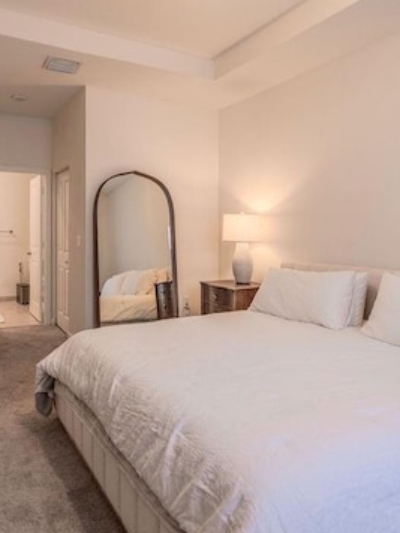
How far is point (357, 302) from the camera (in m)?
2.875
